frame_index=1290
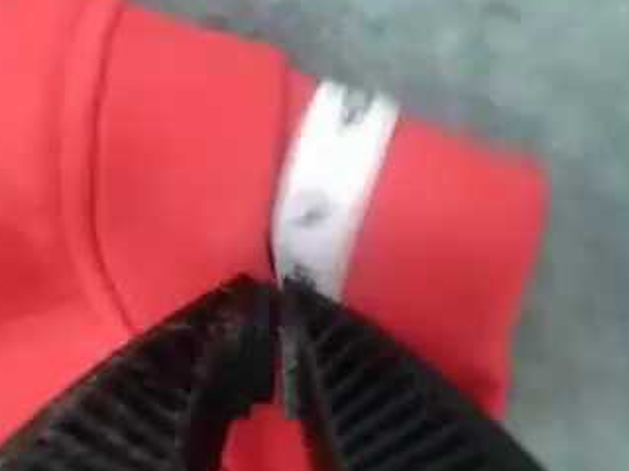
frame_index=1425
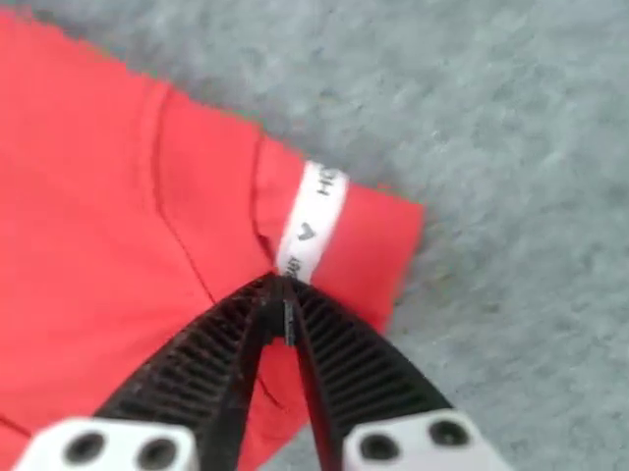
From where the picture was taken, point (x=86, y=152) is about 4.4in away.
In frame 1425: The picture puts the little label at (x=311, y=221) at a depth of 4.6in.
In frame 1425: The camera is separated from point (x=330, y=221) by 4.6in.
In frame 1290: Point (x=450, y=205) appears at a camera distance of 4.7in.
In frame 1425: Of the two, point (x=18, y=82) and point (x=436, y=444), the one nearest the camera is point (x=436, y=444).
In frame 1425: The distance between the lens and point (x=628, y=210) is 4.5in.
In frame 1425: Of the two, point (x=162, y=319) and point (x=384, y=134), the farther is point (x=162, y=319).
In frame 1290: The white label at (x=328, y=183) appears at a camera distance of 4.7in.
